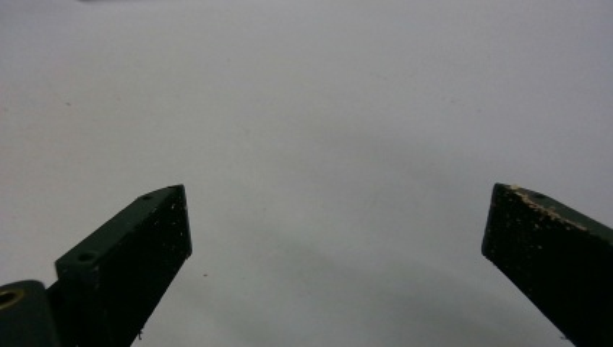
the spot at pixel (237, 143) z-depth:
169 millimetres
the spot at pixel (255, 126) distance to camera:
177 millimetres
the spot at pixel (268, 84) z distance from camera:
198 millimetres
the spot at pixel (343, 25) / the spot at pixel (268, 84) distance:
84 millimetres
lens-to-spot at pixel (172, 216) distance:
83 millimetres
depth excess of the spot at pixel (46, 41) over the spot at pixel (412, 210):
104 millimetres
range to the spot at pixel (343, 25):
234 millimetres
